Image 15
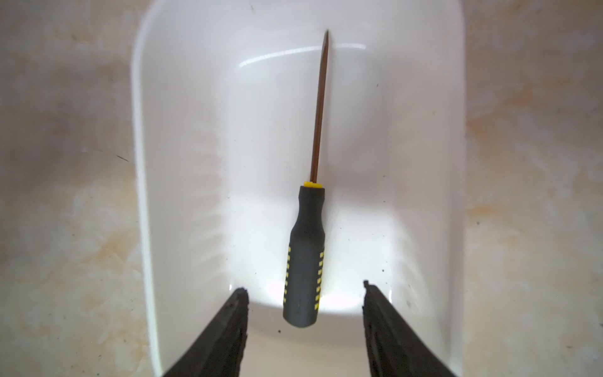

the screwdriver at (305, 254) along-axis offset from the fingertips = 4.3 cm
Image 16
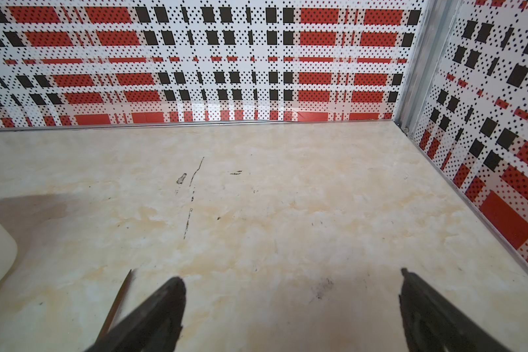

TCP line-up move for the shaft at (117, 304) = left 14.8 cm, down 10.0 cm
